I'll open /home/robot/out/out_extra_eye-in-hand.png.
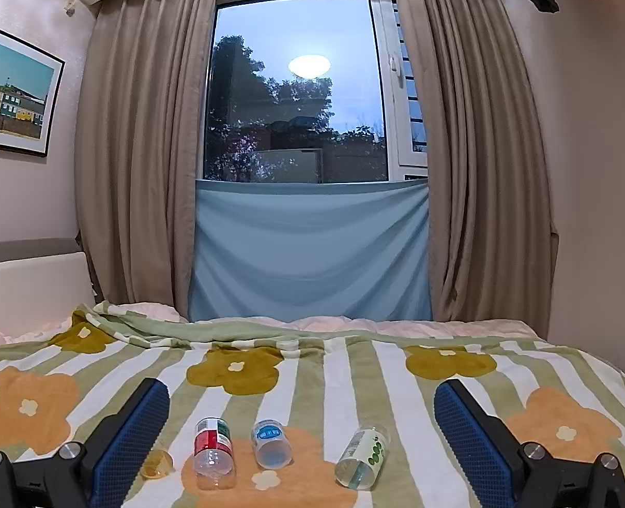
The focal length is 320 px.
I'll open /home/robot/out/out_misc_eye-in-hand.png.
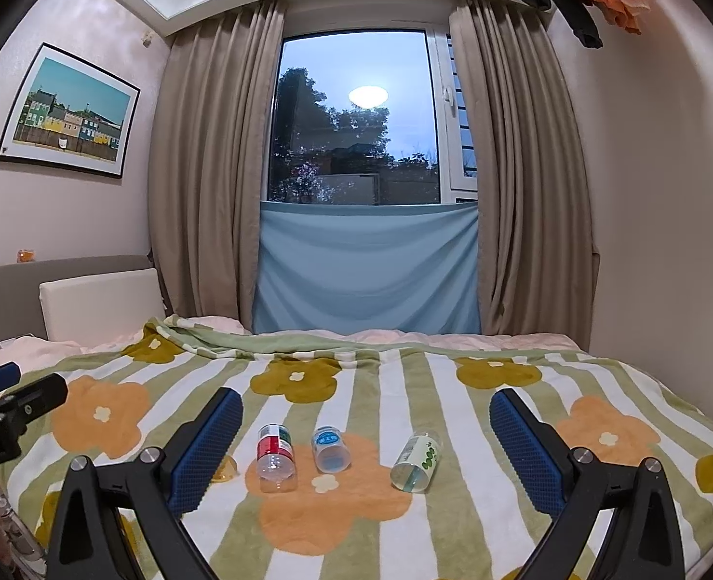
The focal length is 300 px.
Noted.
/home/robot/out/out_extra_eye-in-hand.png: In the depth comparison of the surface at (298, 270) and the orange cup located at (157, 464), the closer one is the orange cup located at (157, 464).
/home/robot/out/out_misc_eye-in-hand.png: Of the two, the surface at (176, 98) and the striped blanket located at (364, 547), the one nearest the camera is the striped blanket located at (364, 547).
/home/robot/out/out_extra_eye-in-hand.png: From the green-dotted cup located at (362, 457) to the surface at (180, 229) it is 1123 millimeters.
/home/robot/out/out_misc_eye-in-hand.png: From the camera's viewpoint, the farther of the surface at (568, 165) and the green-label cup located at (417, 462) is the surface at (568, 165).
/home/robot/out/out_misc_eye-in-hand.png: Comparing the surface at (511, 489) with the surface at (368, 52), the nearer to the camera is the surface at (511, 489).
